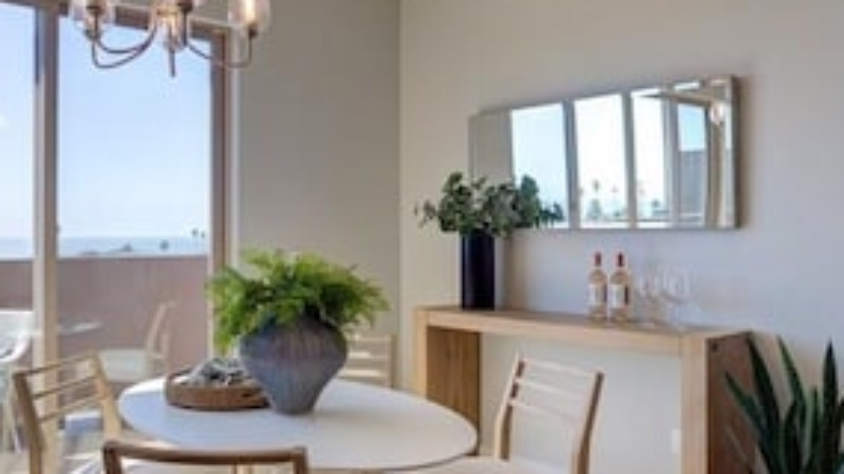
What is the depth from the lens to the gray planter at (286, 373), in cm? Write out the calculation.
Edge pixels: (238, 352), (348, 352)
Actual size parallel to the image plane ~ 30.9 cm
Size in pixels = 348 - 238 = 110 px
Focal length ~ 770 px
Depth = focal length * actual size / size in pixels = 770 * 30.9 / 110 = 216.3 cm
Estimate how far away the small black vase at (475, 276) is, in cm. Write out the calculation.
Edge pixels: (477, 231), (477, 310)
Actual size parallel to the image plane ~ 38.6 cm
Size in pixels = 310 - 231 = 79 px
Depth = focal length * actual size / size in pixels = 770 * 38.6 / 79 = 376.2 cm
